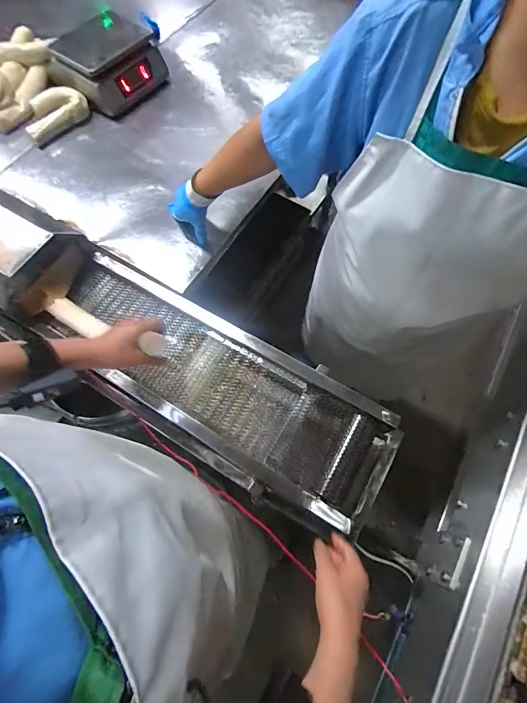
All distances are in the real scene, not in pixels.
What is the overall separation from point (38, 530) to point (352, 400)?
56.5cm

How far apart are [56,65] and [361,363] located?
3.672 feet

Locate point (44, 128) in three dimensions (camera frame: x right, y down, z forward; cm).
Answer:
(-55.1, -56.2, 90.8)

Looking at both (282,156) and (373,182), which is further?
(282,156)

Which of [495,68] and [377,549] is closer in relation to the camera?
[495,68]

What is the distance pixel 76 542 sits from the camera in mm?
226

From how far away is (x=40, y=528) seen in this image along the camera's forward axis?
0.216 m

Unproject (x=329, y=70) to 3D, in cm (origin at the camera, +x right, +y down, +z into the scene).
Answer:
(8.7, -36.6, 47.0)

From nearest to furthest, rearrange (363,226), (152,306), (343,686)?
(343,686) → (363,226) → (152,306)

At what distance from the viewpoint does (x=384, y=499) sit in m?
1.205

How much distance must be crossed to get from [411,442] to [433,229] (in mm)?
1095

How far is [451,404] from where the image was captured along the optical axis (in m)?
1.410

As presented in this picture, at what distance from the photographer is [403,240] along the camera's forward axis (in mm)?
527

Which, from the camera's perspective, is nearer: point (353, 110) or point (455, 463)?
point (353, 110)

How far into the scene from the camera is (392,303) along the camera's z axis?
0.632 m

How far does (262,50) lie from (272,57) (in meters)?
0.041

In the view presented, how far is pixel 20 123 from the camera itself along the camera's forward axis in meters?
0.934

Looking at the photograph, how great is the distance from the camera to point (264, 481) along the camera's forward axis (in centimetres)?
63.1

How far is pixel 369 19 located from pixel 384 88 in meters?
0.070

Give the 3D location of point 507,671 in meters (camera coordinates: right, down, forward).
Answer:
(0.323, 0.425, 0.479)

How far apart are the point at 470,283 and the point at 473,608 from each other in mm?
484

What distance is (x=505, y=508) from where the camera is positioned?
1.990ft

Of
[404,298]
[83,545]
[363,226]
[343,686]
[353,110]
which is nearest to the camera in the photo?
[83,545]
